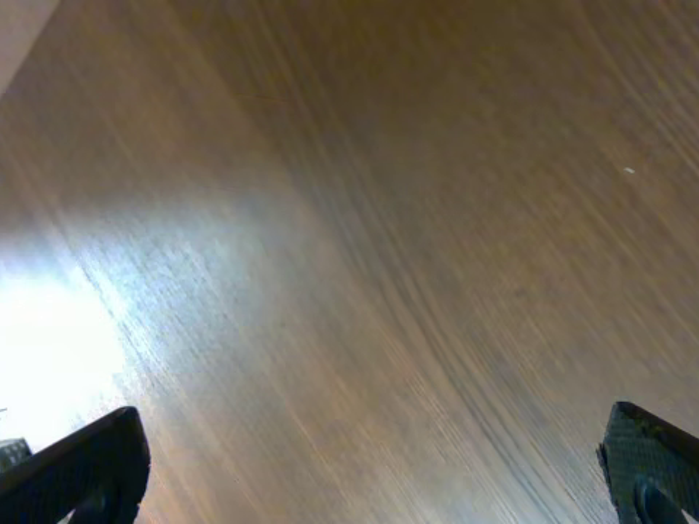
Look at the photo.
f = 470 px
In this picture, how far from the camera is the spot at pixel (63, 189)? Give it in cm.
39 cm.
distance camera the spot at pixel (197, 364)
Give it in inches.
14 in.
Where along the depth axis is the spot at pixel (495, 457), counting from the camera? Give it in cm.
27 cm.
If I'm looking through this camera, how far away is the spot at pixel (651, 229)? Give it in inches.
9 in.
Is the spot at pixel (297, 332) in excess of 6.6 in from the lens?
Yes.
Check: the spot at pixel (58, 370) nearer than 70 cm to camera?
Yes.
